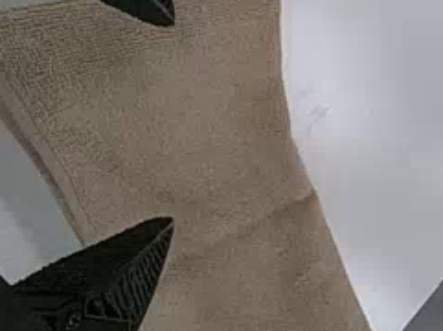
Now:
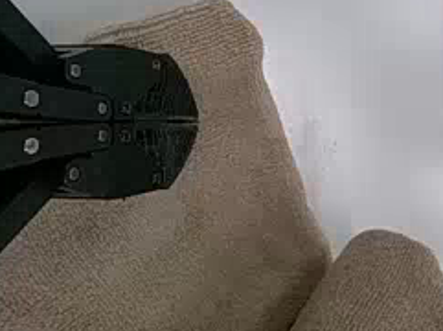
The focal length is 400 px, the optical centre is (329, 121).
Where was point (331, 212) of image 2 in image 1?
[314, 162]
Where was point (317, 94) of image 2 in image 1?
[315, 66]
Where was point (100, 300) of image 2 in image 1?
[130, 179]
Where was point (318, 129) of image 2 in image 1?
[313, 94]
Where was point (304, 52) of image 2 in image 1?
[308, 31]
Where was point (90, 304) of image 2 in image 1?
[124, 180]
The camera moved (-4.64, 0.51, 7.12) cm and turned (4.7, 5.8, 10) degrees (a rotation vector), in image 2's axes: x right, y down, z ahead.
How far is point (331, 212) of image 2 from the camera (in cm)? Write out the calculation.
Match in image 1: (314, 162)
Lens distortion: small
With the camera's turn undone = (314, 162) rotated by (-4.7, -5.8, -10) degrees = (283, 201)
Parallax in x = 283 - 331 = -48 px
Pixels from centre = 283 - 329 = -46 px
Depth = (focal length · move right - pixels from centre · move ahead) / parallax = (400 · (-4.64) - (-46) · 7.12) / (-48) = (-1856 - (-327.52)) / (-48) = -1528.48 / (-48) = 31.8 cm
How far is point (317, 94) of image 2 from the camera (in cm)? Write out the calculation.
Match in image 1: (315, 66)
Lens distortion: small
With the camera's turn undone = (315, 66) rotated by (-4.7, -5.8, -10) degrees = (268, 105)
Parallax in x = 268 - 317 = -49 px
Pixels from centre = 268 - 329 = -61 px
Depth = (focal length · move right - pixels from centre · move ahead) / parallax = (400 · (-4.64) - (-61) · 7.12) / (-49) = (-1856 - (-434.32)) / (-49) = -1421.68 / (-49) = 29.0 cm
